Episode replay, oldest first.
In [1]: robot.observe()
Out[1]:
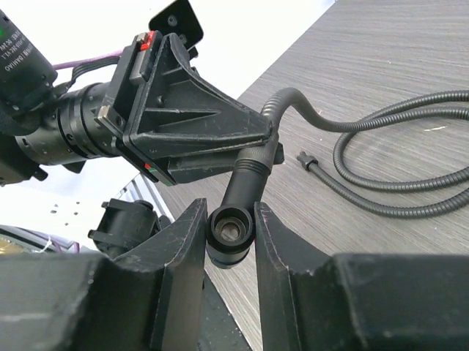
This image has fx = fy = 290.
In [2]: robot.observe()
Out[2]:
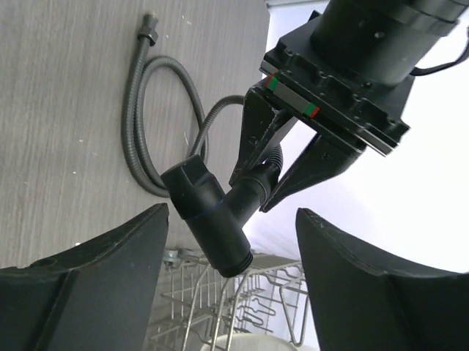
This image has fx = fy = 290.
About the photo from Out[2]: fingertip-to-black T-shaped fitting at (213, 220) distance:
1.6cm
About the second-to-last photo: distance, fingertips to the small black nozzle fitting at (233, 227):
1.5cm
